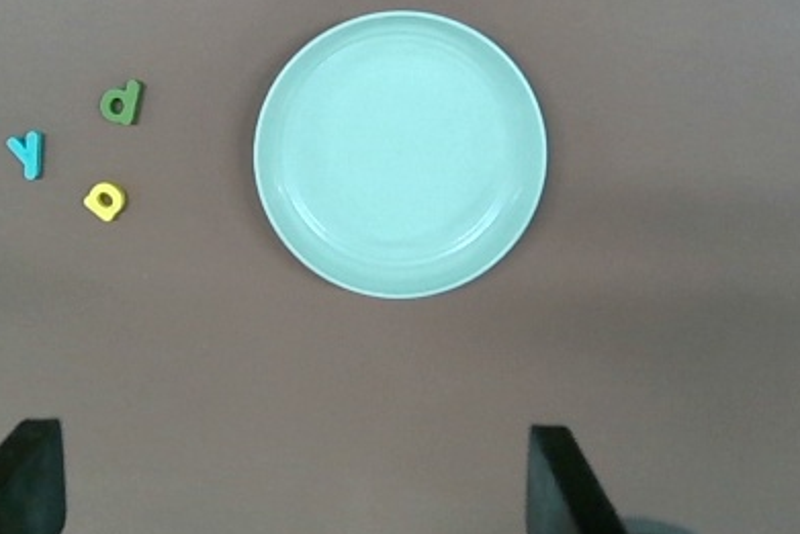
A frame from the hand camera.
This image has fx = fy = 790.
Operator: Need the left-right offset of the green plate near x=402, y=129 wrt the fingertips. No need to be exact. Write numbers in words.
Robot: right: forty-seven millimetres
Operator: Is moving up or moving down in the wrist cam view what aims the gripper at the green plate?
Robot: up
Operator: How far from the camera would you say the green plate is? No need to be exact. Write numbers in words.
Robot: five hundred fifty-seven millimetres
